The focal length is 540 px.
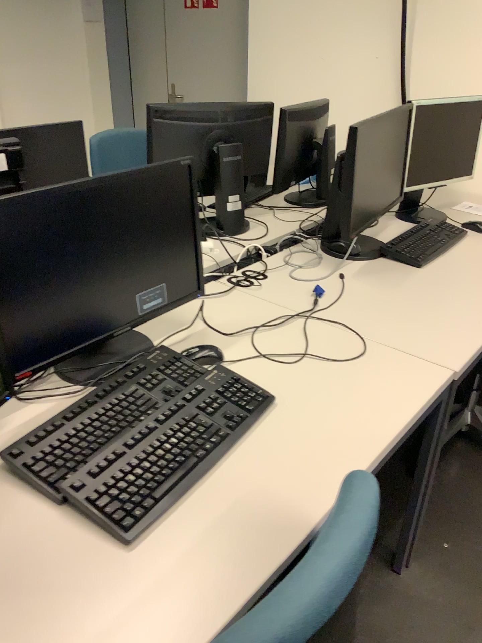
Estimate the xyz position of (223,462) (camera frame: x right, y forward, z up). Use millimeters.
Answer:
(-31, 1018, -279)

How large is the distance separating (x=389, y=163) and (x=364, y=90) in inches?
41.0

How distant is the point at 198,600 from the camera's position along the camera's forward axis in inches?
30.2

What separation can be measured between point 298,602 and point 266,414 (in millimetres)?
607

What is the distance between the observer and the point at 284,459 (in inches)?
40.5

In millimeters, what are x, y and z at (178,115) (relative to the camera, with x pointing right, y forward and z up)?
(-228, 1989, 735)

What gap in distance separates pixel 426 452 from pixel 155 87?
3542mm

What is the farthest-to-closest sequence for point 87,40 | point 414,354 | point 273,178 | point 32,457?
point 87,40
point 273,178
point 414,354
point 32,457

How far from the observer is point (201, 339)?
142 centimetres

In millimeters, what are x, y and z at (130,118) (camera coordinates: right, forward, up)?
(-893, 4387, 1601)

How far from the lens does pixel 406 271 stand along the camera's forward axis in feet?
6.01

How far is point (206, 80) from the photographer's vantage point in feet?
12.3

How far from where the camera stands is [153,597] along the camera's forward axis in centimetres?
77

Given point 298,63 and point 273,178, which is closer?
point 273,178

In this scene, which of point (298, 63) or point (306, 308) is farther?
point (298, 63)

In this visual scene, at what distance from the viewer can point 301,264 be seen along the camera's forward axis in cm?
191

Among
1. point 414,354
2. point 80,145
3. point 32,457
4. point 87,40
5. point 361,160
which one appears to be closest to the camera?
point 32,457

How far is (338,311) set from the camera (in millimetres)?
1570

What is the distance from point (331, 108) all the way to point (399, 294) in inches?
67.1

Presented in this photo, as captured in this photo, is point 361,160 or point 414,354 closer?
point 414,354

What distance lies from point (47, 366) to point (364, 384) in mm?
730

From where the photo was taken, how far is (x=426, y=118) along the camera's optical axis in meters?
2.14

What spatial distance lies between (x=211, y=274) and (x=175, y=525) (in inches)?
42.0
